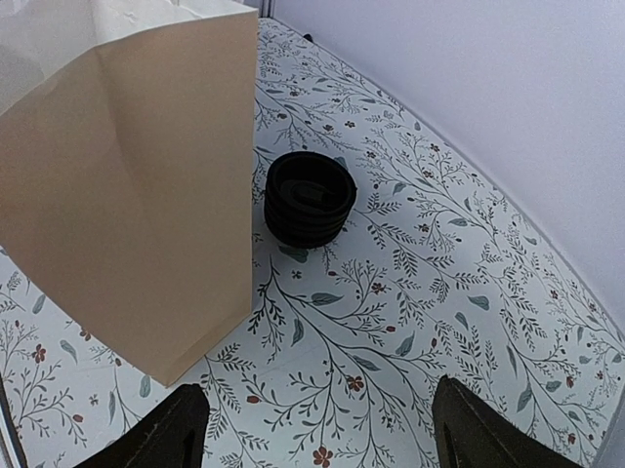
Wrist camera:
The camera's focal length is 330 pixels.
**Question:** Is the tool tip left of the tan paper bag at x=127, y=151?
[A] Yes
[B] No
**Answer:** [B]

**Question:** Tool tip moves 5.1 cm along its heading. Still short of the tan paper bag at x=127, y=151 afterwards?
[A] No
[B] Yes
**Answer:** [A]

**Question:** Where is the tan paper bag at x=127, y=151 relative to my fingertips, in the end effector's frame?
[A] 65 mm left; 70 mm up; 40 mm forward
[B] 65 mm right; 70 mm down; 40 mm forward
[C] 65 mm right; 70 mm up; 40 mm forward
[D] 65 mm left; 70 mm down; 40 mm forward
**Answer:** [A]

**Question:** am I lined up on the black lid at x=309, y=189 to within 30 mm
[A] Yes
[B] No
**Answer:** [A]

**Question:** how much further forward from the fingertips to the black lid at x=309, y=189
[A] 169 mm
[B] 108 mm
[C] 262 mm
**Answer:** [C]

